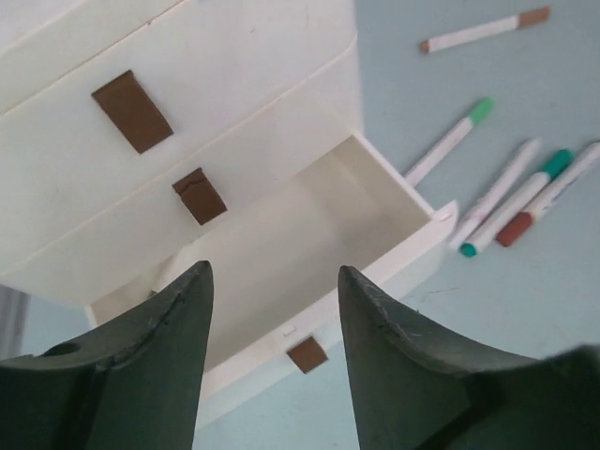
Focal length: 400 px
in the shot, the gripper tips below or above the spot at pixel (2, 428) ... above
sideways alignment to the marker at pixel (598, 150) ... right by 0.258 meters
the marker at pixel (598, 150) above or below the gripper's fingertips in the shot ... above
